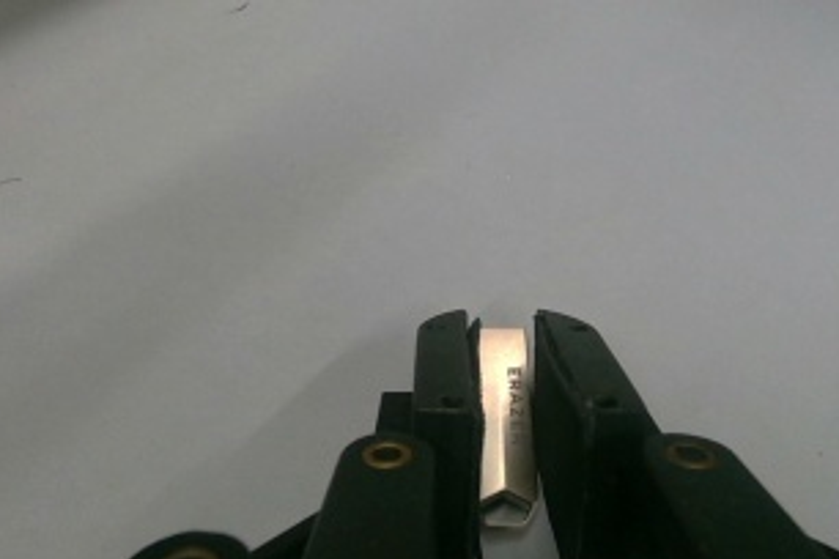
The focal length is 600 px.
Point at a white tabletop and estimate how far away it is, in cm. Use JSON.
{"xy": [198, 206], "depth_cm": 13.1}
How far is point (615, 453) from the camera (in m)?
0.064
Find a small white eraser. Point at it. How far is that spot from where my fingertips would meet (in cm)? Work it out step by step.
Where the fingertips would meet: pixel (490, 368), depth ≈ 11.4 cm
Small white eraser: pixel (508, 412), depth ≈ 9.4 cm
Forward = object depth − fingertip depth = 9.4 − 11.4 = -2.0 cm
Right of the fingertips ≈ 0.1 cm
Down from the fingertips ≈ 0.6 cm
Distance = √(forward² + right² + down²) = √((-2.0)² + 0.1² + 0.6²) = 2.1 cm
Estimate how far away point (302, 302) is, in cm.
12.2
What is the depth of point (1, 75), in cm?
14.6
